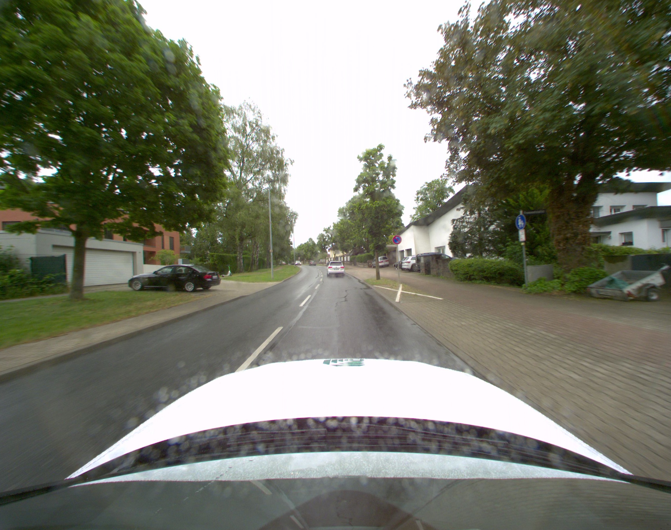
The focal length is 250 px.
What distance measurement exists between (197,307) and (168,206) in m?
5.47

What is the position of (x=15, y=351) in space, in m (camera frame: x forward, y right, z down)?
(4.27, -5.53, 1.48)

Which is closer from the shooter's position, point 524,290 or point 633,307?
point 633,307

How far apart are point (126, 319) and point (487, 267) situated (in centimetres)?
1535

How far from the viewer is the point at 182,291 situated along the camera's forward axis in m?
12.6

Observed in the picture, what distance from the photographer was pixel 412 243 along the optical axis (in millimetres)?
31647

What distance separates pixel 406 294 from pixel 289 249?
60.1m

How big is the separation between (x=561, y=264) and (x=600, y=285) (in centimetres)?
158

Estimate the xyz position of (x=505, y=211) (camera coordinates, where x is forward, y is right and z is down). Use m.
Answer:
(17.20, 11.35, -3.54)

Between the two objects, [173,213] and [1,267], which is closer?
[173,213]

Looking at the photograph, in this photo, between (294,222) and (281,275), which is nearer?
(281,275)

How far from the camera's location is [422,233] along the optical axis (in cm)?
3136

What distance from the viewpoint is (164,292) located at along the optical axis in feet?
39.5

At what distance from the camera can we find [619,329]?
179 inches

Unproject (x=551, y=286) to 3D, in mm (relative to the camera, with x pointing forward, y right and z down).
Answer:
(9122, 7664, 811)

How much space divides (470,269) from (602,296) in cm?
620

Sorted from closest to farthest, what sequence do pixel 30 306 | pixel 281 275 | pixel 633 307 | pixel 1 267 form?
1. pixel 633 307
2. pixel 30 306
3. pixel 1 267
4. pixel 281 275

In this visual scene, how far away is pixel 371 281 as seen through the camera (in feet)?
56.3

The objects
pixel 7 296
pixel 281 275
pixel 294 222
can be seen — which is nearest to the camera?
pixel 7 296

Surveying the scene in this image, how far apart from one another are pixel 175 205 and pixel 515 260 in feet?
58.4

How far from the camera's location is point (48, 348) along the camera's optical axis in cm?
444

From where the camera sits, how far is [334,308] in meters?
8.30

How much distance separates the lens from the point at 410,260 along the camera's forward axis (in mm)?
25774
